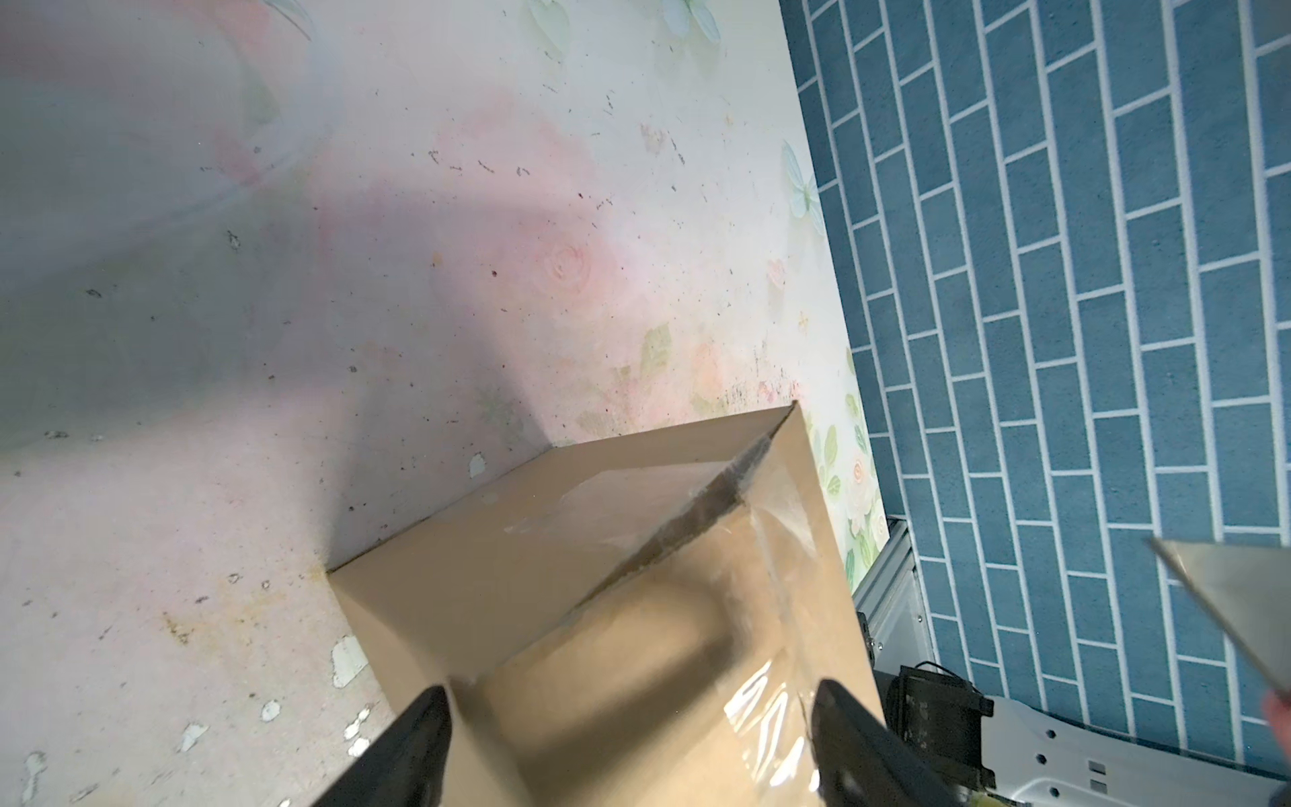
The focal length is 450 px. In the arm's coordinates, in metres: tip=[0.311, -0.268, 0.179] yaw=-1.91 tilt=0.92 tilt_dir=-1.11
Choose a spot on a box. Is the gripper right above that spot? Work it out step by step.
Box: pixel (620, 600)
Spot straight below the gripper: (624, 704)
Error right in the picture ≈ -0.002 m
Error up in the picture ≈ 0.020 m
Picture right, in the arm's axes = (cos(yaw), sin(yaw)) = (cos(-1.91), sin(-1.91)) = (-0.333, -0.943)
Picture up, in the arm's axes = (-sin(yaw), cos(yaw)) = (0.943, -0.333)
Move = error right × picture right + error up × picture up = -0.002 × (-0.333, -0.943) + 0.020 × (0.943, -0.333) = (0.020, -0.005) m
Goal = tip + move = (0.311, -0.268) + (0.020, -0.005) = (0.331, -0.273) m
Length of the move = √(0.020² + (-0.005)²) = 0.021 m
Lined up (within 0.02 m)? 0.021 ≥ 0.02, so no
